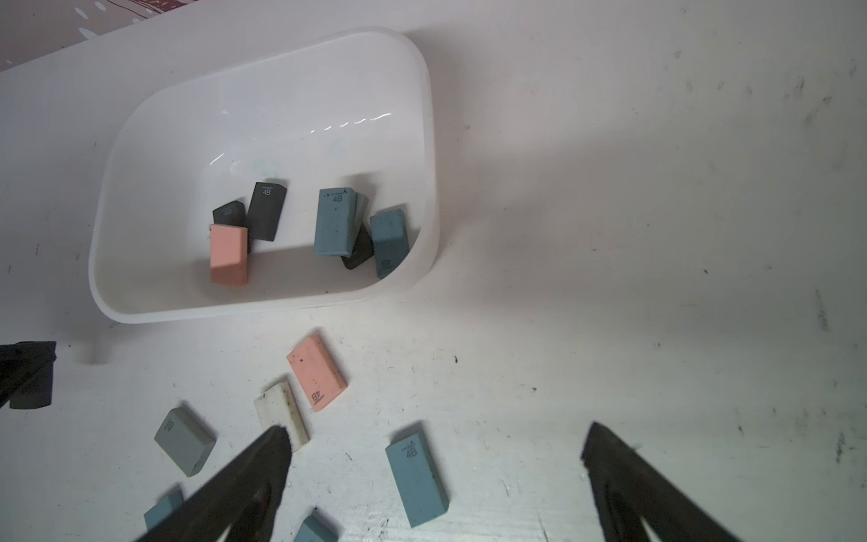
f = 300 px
Find the depth of the box.
Options: 11.1 cm | 23.2 cm
Answer: 23.2 cm
Please work out how wide the pink eraser at pixel x=317, y=370 is.
Options: 4.9 cm | 2.9 cm
Answer: 2.9 cm
What size is the pink eraser at pixel x=317, y=370 along its longest edge?
Options: 10.1 cm | 3.1 cm | 4.6 cm | 6.8 cm
Answer: 4.6 cm
the depth at the loose blue eraser at pixel x=415, y=475?
Options: 18.9 cm | 10.2 cm
Answer: 18.9 cm
